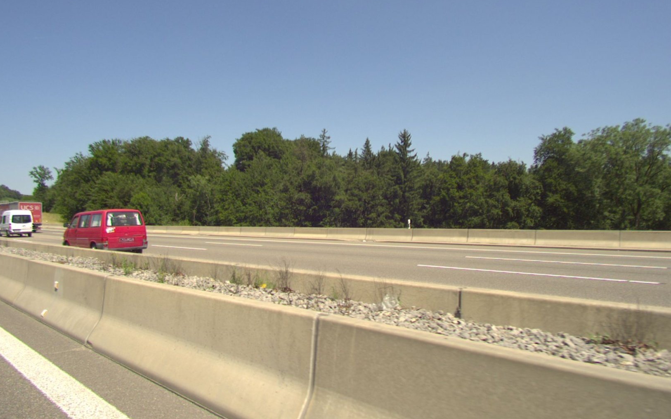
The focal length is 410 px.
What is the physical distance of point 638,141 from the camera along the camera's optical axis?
219 ft

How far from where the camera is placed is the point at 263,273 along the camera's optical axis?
38.0 feet

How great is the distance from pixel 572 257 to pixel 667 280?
5.84 metres

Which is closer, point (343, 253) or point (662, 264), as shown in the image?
point (662, 264)

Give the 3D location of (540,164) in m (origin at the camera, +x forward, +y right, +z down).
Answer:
(79.56, 38.46, -8.17)

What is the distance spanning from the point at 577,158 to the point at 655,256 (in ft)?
212

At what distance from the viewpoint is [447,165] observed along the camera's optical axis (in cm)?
8127

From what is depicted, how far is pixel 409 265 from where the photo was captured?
42.8 feet

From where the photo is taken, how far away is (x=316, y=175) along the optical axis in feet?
256

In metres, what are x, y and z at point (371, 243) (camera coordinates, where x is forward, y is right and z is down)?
(25.46, 2.19, 2.08)

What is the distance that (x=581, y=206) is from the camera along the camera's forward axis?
2834 inches

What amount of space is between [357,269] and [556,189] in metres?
72.8

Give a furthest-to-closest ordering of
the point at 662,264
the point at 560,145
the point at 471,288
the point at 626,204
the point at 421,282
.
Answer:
the point at 560,145, the point at 626,204, the point at 662,264, the point at 421,282, the point at 471,288

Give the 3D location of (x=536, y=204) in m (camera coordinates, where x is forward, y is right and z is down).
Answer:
(75.01, 35.56, -0.89)

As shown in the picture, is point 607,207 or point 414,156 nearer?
point 607,207

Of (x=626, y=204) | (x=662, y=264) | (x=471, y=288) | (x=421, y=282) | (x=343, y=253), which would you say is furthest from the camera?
(x=626, y=204)

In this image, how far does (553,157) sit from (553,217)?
10717mm

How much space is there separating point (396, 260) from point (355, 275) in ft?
14.3

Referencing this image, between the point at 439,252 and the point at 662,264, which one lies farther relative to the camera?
the point at 439,252

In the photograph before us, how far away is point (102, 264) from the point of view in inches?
357

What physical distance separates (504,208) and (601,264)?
203ft

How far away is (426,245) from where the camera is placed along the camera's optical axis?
75.7ft

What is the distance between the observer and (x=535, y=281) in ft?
32.2
